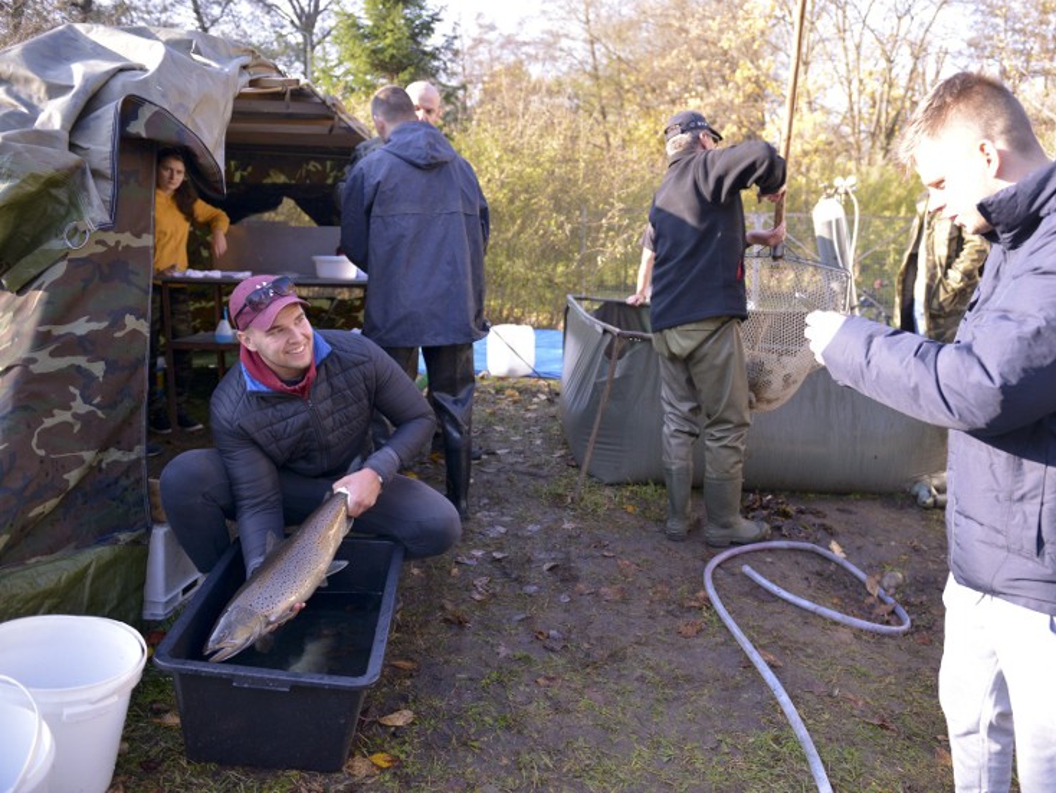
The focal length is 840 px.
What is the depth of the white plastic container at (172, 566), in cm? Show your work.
Endpoints: (165, 523), (154, 622)
Physical size ≈ 41.0 cm
Size in pixels = sqrt((165 - 154)^2 + (622 - 523)^2) = 100 px
Distance = focal length * physical size / size in pixels = 840 * 41.0 / 100 = 344.4 cm
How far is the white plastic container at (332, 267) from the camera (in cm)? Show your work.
Endpoints: (314, 267), (357, 267)
Physical size ≈ 33.3 cm
Size in pixels = 357 - 314 = 43 px
Distance = focal length * physical size / size in pixels = 840 * 33.3 / 43 = 650.5 cm
